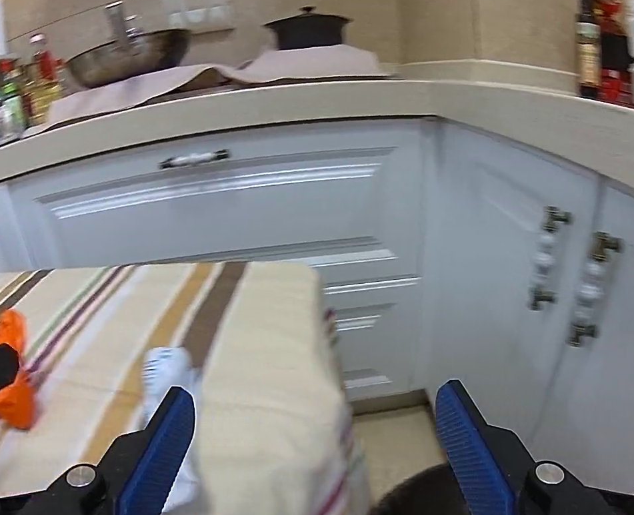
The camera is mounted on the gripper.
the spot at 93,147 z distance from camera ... 60 cm
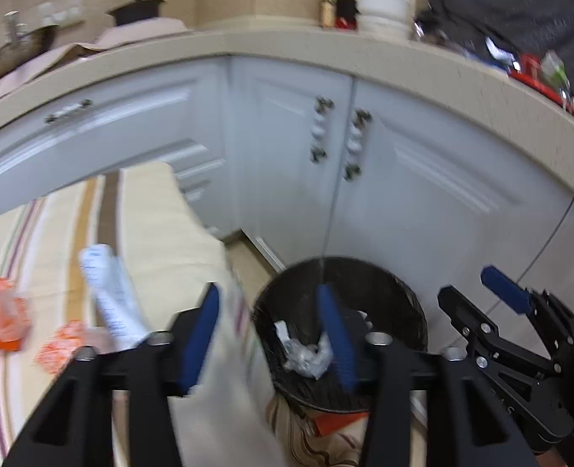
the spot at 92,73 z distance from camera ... 35 cm
